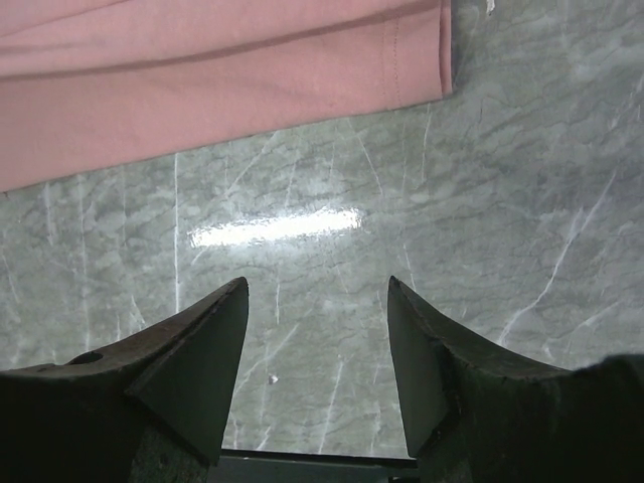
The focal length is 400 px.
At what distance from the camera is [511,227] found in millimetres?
211

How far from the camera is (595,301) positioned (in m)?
0.214

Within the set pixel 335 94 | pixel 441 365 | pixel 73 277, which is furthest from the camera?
pixel 73 277

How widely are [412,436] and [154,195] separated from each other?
223 mm

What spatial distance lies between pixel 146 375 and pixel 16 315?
359 mm

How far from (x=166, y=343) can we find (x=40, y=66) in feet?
0.695

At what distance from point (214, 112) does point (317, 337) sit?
15.6 centimetres

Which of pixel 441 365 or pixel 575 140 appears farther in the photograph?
pixel 575 140

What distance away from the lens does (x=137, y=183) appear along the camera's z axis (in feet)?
0.848

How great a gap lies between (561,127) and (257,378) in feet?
0.828

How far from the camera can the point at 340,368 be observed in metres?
0.272

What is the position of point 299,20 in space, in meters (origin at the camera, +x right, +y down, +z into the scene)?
(-0.015, -0.104, 0.187)

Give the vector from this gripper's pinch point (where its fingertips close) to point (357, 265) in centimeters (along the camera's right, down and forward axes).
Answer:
(2.2, -0.3, 9.2)

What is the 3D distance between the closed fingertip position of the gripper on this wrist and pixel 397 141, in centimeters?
10.1

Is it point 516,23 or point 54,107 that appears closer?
point 516,23

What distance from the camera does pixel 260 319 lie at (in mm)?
274

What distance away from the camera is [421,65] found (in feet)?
0.597

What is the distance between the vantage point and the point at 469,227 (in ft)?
0.710

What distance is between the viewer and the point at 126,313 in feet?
0.995

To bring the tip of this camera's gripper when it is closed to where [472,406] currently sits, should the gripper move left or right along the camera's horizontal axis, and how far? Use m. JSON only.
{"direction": "right", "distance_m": 0.026}

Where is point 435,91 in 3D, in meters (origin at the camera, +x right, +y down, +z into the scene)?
(0.049, -0.069, 0.184)

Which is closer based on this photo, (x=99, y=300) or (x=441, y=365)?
(x=441, y=365)

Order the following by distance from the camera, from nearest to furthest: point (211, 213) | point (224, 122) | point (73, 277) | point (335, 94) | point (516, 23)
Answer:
point (516, 23), point (335, 94), point (224, 122), point (211, 213), point (73, 277)

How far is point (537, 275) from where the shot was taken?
217 mm

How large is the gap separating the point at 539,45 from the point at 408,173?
0.273 feet

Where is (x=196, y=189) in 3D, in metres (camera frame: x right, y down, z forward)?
(-0.084, -0.031, 0.249)

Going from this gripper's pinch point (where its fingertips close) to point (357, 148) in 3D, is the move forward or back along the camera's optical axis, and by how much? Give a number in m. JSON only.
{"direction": "forward", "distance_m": 0.066}
